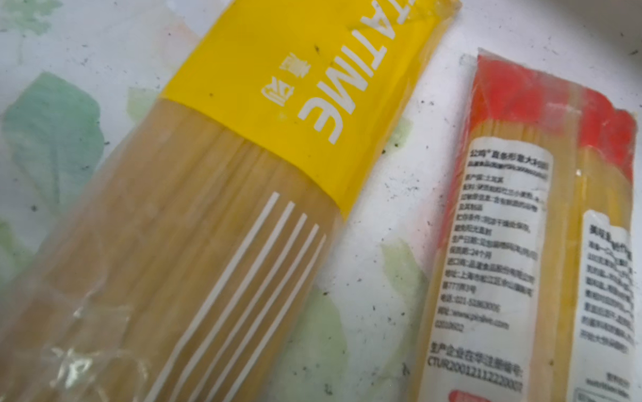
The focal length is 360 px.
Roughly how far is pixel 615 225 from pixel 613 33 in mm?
164

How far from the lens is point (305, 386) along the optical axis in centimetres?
12.6

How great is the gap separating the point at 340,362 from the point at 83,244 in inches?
3.36

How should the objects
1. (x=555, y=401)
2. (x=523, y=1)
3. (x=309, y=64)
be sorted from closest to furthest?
(x=555, y=401) → (x=309, y=64) → (x=523, y=1)

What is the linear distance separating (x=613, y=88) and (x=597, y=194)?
0.115 meters

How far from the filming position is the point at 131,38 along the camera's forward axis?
0.173 meters

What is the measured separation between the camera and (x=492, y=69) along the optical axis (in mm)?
162

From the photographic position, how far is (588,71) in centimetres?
20.1

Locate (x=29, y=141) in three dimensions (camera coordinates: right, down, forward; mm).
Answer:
(-103, -20, 152)

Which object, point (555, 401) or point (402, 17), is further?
point (402, 17)

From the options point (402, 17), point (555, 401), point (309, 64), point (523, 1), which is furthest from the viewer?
point (523, 1)

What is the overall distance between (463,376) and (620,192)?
10.4 centimetres

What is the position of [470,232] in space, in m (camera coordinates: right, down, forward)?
(0.056, 0.011, 0.126)

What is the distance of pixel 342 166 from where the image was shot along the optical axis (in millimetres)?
126

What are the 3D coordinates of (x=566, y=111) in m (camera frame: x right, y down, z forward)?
(0.109, -0.037, 0.146)

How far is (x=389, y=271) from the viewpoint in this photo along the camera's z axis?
0.144m

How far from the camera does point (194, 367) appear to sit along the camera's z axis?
0.098m

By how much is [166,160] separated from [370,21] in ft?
0.312

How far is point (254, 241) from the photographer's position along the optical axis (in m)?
0.110

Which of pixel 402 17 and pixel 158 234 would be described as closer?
pixel 158 234

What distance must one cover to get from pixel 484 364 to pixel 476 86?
118mm

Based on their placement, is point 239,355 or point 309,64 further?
point 309,64

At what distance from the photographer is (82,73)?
16.5cm
